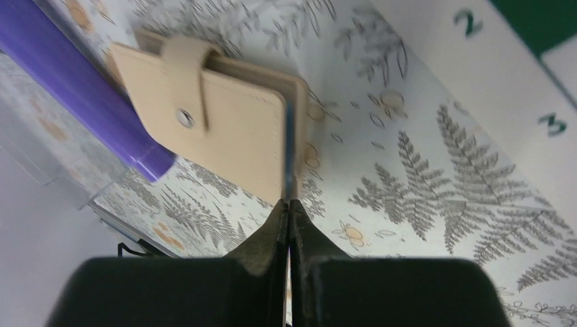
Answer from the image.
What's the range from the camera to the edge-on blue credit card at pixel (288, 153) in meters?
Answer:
approximately 0.132m
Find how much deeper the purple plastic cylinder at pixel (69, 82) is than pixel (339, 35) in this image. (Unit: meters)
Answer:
approximately 0.089m
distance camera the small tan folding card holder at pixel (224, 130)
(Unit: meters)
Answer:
approximately 0.136m
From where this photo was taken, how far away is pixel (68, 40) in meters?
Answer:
approximately 0.191m
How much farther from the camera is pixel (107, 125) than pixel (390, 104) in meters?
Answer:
approximately 0.095m
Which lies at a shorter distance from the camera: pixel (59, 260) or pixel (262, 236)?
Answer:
pixel (262, 236)
